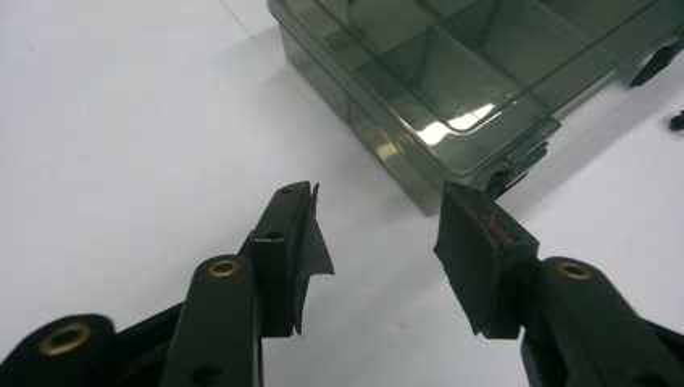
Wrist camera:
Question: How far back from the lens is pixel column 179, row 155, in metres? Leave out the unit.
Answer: 0.178

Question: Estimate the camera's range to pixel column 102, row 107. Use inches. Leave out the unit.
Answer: 7.5

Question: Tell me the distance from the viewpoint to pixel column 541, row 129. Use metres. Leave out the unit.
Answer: 0.132

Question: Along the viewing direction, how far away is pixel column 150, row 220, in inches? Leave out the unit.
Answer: 6.5

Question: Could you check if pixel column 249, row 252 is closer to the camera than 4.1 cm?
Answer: no

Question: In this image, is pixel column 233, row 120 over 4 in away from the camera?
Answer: yes

